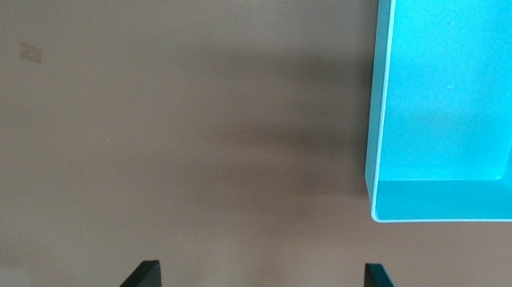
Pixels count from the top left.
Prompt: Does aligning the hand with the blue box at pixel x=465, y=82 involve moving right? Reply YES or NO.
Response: YES.

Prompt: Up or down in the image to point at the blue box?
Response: up

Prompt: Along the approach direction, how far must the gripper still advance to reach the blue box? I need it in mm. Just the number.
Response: 339

